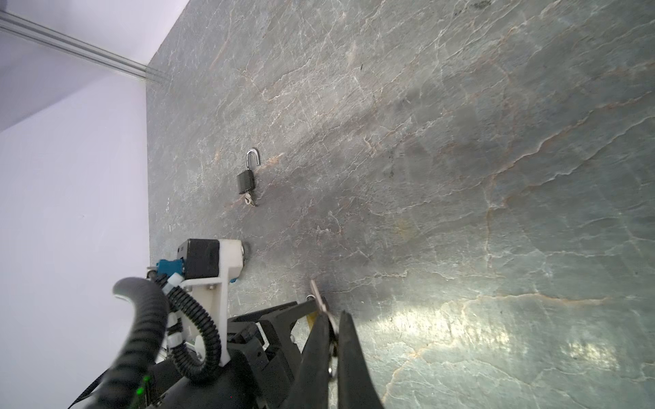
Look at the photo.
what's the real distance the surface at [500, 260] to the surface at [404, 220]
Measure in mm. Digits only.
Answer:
77
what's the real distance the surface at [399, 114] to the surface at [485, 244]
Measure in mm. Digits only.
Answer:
129
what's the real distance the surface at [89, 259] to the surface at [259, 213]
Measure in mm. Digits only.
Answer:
591
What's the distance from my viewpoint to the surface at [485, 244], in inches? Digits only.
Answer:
7.0
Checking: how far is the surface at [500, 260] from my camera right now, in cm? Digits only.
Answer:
17.2
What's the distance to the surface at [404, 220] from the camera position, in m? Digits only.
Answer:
0.216
